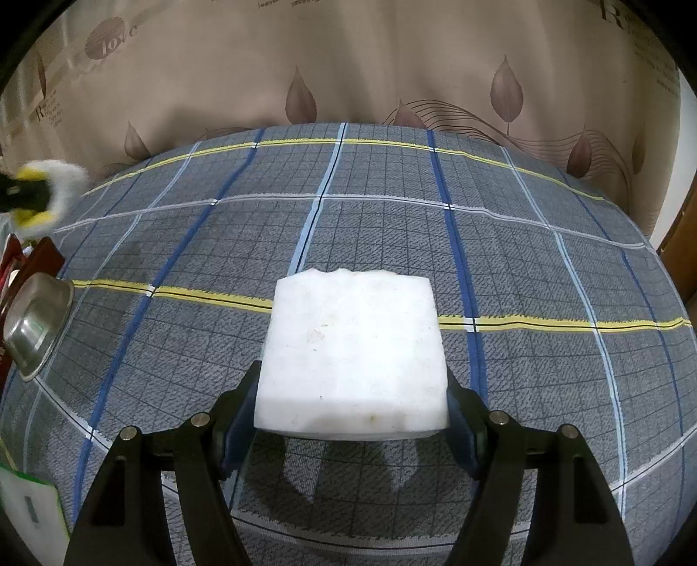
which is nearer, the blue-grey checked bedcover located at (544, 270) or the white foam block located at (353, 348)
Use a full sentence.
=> Between the blue-grey checked bedcover located at (544, 270) and the white foam block located at (353, 348), the one more in the foreground is the white foam block.
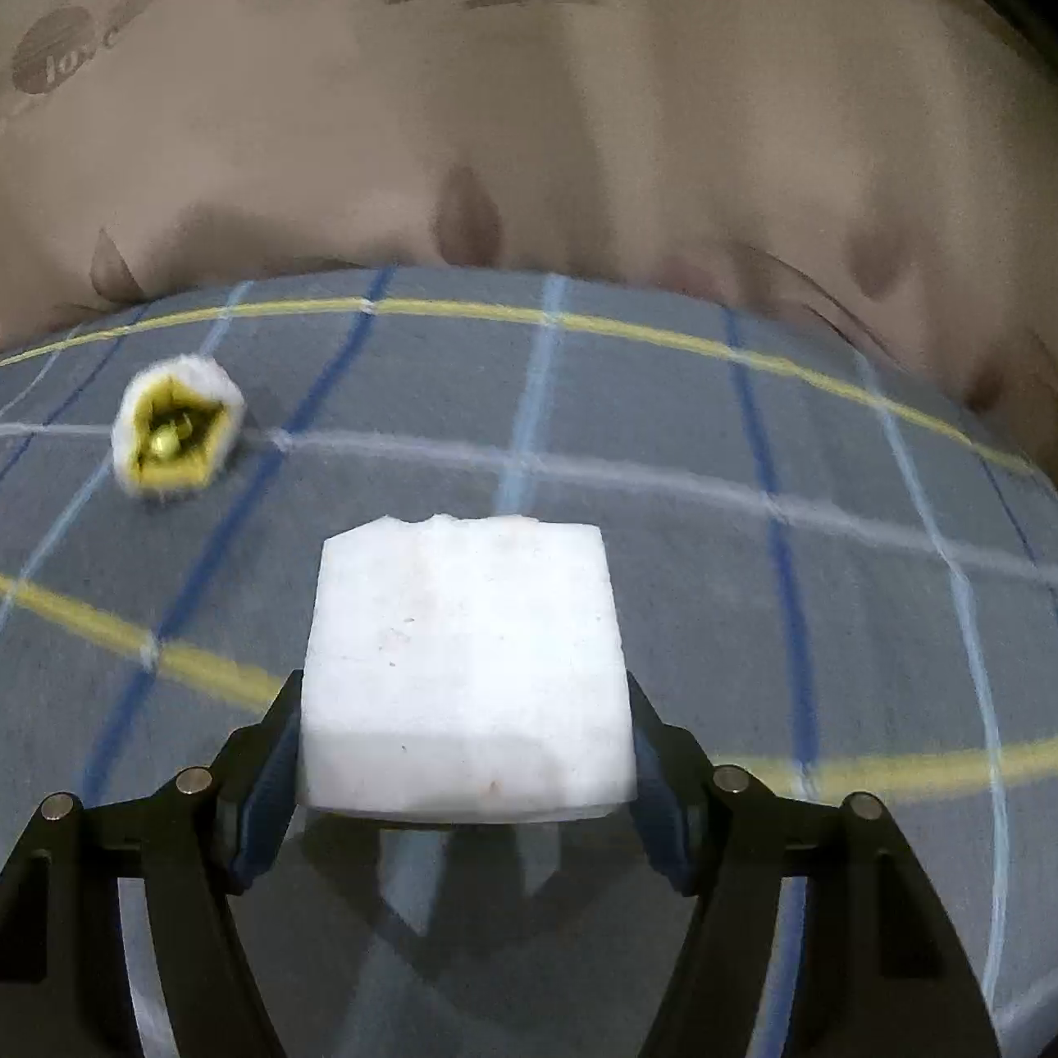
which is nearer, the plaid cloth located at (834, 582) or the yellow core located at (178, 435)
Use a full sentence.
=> Between the plaid cloth located at (834, 582) and the yellow core located at (178, 435), the one more in the foreground is the plaid cloth.
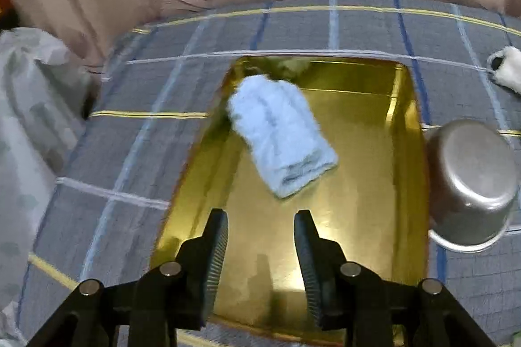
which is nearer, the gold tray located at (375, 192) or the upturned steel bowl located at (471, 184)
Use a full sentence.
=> Between the gold tray located at (375, 192) and the upturned steel bowl located at (471, 184), the one more in the foreground is the upturned steel bowl.
